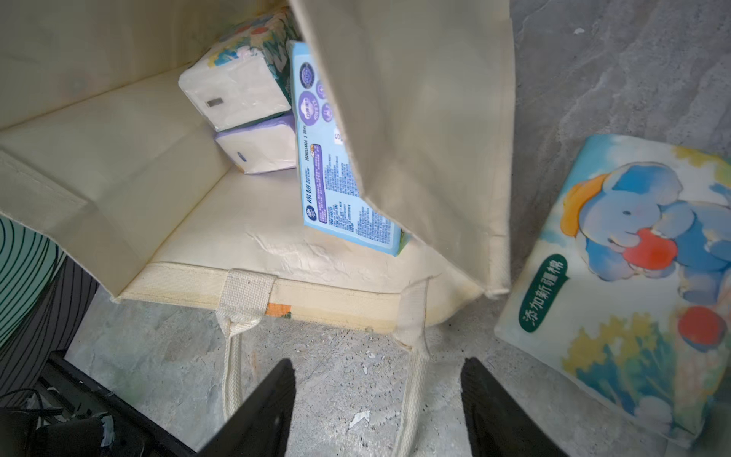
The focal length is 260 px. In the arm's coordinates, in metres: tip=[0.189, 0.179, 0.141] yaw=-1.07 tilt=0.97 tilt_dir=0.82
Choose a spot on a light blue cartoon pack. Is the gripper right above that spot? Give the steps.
Light blue cartoon pack: pixel (618, 308)
Where the gripper would land: (443, 363)
Gap right in the image ≈ 0.105 m
Gap up in the image ≈ 0.028 m
Image right, in the arm's axes = (cos(yaw), sin(yaw)) = (cos(-1.07), sin(-1.07)) = (0.480, -0.877)
Image up, in the arm's axes = (-sin(yaw), cos(yaw)) = (0.877, 0.480)
Move = gap right × image right + gap up × image up = 0.105 × (0.480, -0.877) + 0.028 × (0.877, 0.480) = (0.075, -0.079) m
Target = tip + move = (0.189, 0.179) + (0.075, -0.079) = (0.264, 0.100) m
Distance to move = √(0.075² + (-0.079)²) = 0.109 m
Lined up (within 0.02 m)? 0.109 ≥ 0.02, so no
